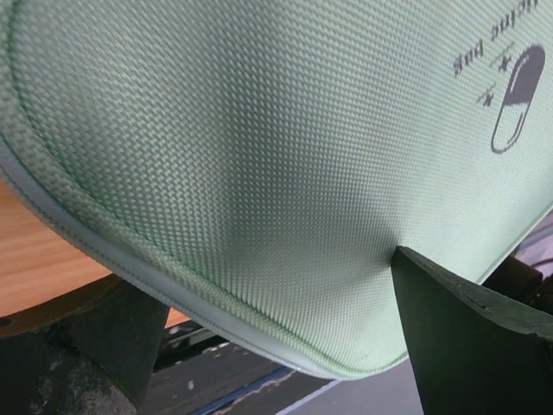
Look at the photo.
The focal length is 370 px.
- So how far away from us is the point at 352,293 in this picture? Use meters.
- 0.142 m
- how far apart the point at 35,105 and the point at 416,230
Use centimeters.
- 13.2 cm
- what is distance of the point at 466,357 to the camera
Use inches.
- 3.5 in
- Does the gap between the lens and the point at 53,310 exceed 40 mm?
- Yes
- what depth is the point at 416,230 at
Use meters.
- 0.149 m
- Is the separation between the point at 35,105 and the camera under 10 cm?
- Yes
